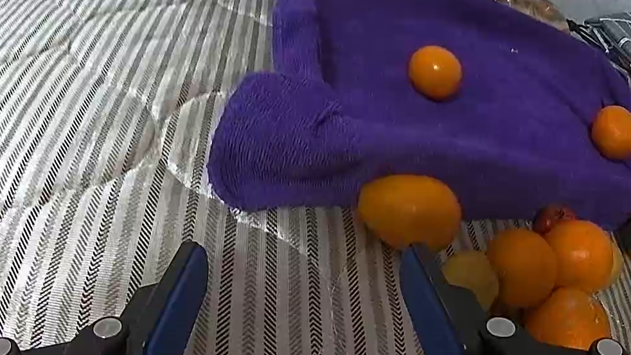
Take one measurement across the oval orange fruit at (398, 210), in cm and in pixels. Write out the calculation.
Real size ~ 4.1 cm
Opposite edges: (356, 208), (460, 215)
Apparent size = sqrt((460 - 356)**2 + (215 - 208)**2) = 104 px
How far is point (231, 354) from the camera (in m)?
0.114
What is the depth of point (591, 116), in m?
0.274
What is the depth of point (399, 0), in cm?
29.2
